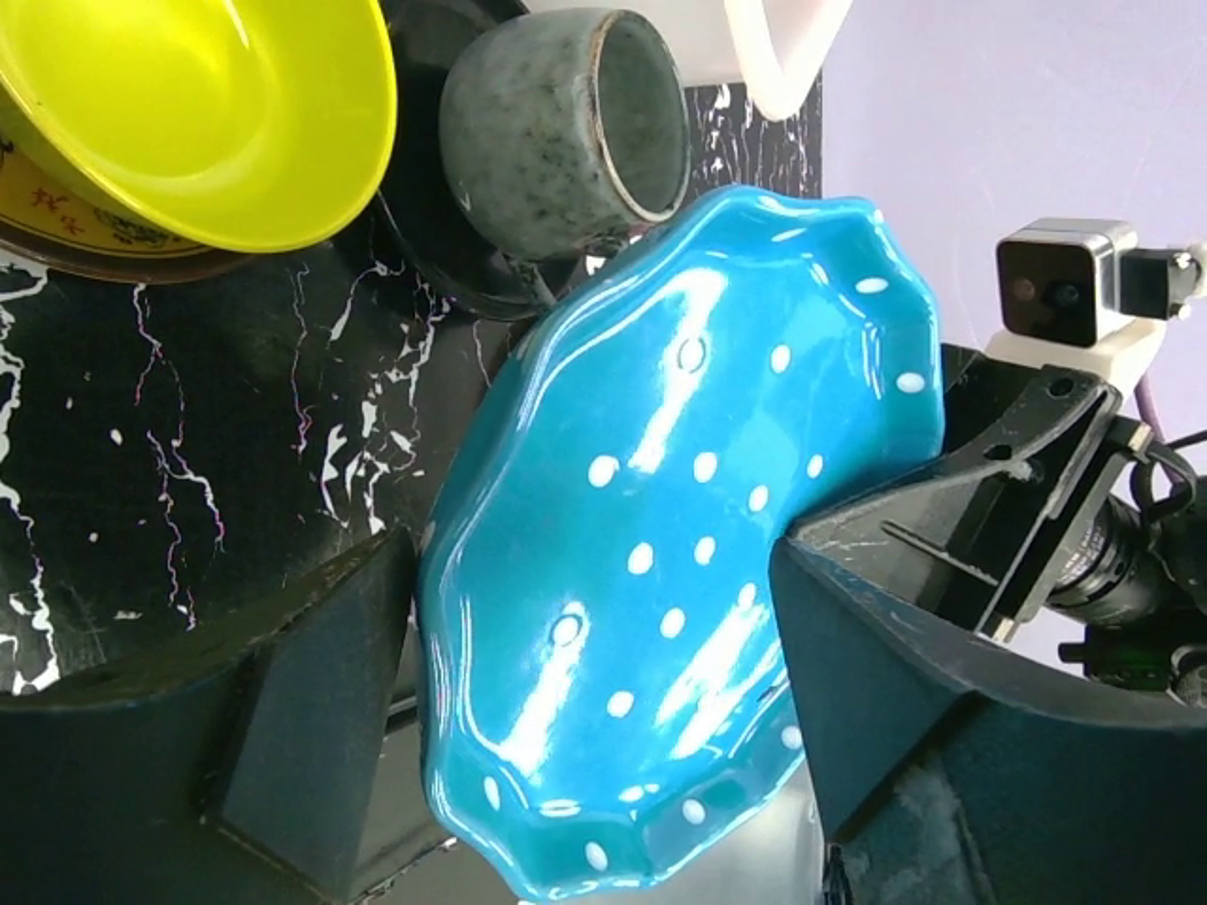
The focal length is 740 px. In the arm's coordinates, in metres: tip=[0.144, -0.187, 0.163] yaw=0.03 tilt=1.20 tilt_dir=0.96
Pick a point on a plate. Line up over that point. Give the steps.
Plate: at (698, 547)
Going straight down, the gripper lands at: (523, 547)
Error right in the picture ≈ 0.058 m
Error up in the picture ≈ -0.005 m
Picture right, in the arm's axes = (cos(yaw), sin(yaw)) = (cos(0.03), sin(0.03)) = (1.000, 0.030)
Picture up, in the arm's axes = (-sin(yaw), cos(yaw)) = (-0.030, 1.000)
Move = error right · picture right + error up · picture up = 0.058 · (1.000, 0.030) + (-0.005) · (-0.030, 1.000) = (0.058, -0.003) m
Goal = tip + move = (0.144, -0.187) + (0.058, -0.003) = (0.202, -0.190) m
Length of the move = √(0.058² + (-0.003)²) = 0.058 m
Lined up to begin with (within 0.02 m)? 0.058 ≥ 0.02, so no
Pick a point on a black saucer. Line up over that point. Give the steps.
Black saucer: at (444, 246)
Going straight down, the gripper lands at: (523, 547)
Error right in the picture ≈ 0.094 m (measured in the arm's xy plane; from this camera angle, the point appears left of the landing spot)
Error up in the picture ≈ 0.104 m
Picture right, in the arm's axes = (cos(yaw), sin(yaw)) = (cos(0.03), sin(0.03)) = (1.000, 0.030)
Picture up, in the arm's axes = (-sin(yaw), cos(yaw)) = (-0.030, 1.000)
Move = error right · picture right + error up · picture up = 0.094 · (1.000, 0.030) + 0.104 · (-0.030, 1.000) = (0.091, 0.107) m
Goal = tip + move = (0.144, -0.187) + (0.091, 0.107) = (0.235, -0.080) m
Length of the move = √(0.091² + 0.107²) = 0.140 m
Lined up to begin with (within 0.02 m)? 0.140 ≥ 0.02, so no
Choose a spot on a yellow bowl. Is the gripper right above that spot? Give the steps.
Yellow bowl: at (208, 114)
Going straight down, the gripper lands at: (523, 547)
Error right in the picture ≈ -0.002 m
Error up in the picture ≈ 0.122 m
Picture right, in the arm's axes = (cos(yaw), sin(yaw)) = (cos(0.03), sin(0.03)) = (1.000, 0.030)
Picture up, in the arm's axes = (-sin(yaw), cos(yaw)) = (-0.030, 1.000)
Move = error right · picture right + error up · picture up = -0.002 · (1.000, 0.030) + 0.122 · (-0.030, 1.000) = (-0.006, 0.122) m
Goal = tip + move = (0.144, -0.187) + (-0.006, 0.122) = (0.138, -0.065) m
Length of the move = √((-0.006)² + 0.122²) = 0.122 m
Lined up (within 0.02 m)? 0.122 ≥ 0.02, so no
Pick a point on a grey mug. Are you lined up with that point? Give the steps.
Grey mug: at (566, 123)
Going straight down, the gripper lands at: (523, 547)
Error right in the picture ≈ 0.088 m
Error up in the picture ≈ 0.137 m
Picture right, in the arm's axes = (cos(yaw), sin(yaw)) = (cos(0.03), sin(0.03)) = (1.000, 0.030)
Picture up, in the arm's axes = (-sin(yaw), cos(yaw)) = (-0.030, 1.000)
Move = error right · picture right + error up · picture up = 0.088 · (1.000, 0.030) + 0.137 · (-0.030, 1.000) = (0.084, 0.140) m
Goal = tip + move = (0.144, -0.187) + (0.084, 0.140) = (0.228, -0.047) m
Length of the move = √(0.084² + 0.140²) = 0.163 m
Lined up (within 0.02 m)? 0.163 ≥ 0.02, so no
